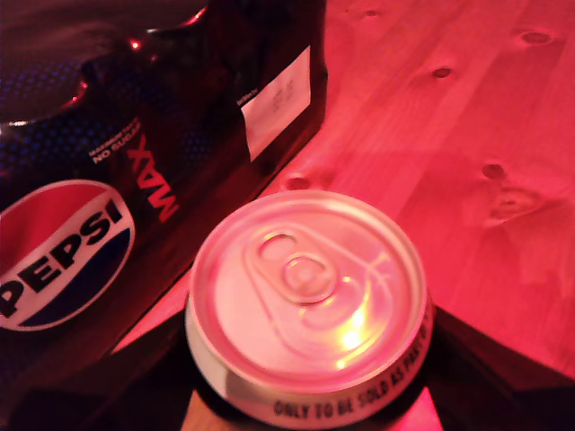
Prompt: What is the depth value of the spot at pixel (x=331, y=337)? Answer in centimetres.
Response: 8.5 centimetres.

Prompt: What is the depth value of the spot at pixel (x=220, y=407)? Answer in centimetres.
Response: 8.4 centimetres.

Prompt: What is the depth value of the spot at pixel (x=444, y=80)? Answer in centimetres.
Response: 32.9 centimetres.

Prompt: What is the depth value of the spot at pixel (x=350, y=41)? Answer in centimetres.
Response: 35.9 centimetres.

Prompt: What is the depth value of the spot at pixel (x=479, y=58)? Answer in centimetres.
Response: 34.6 centimetres.

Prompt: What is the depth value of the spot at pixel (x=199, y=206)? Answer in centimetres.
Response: 20.3 centimetres.

